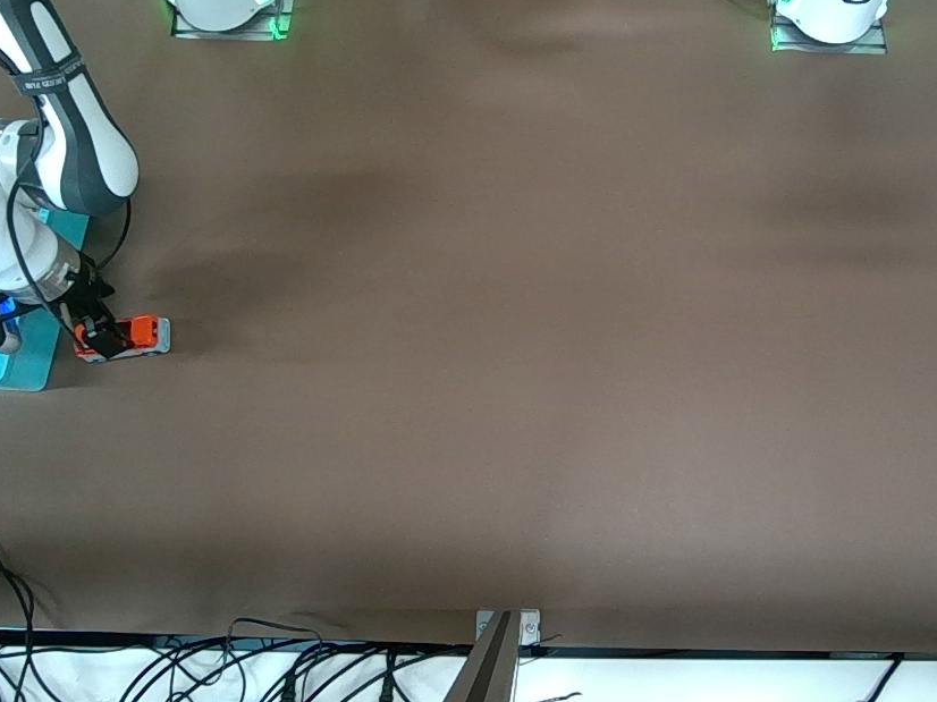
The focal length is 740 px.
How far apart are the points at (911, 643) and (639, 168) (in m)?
0.756
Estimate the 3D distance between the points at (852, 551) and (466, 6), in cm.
102.3
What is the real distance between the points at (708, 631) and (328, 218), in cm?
79.7
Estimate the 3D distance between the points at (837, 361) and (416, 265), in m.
0.633
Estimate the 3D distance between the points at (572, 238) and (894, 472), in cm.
56.0
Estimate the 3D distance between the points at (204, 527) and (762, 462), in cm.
76.6
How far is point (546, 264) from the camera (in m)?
1.121
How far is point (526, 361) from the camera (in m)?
1.066
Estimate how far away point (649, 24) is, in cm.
125.1
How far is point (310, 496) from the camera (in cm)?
101.2
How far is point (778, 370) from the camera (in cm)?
106.5
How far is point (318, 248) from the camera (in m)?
1.130
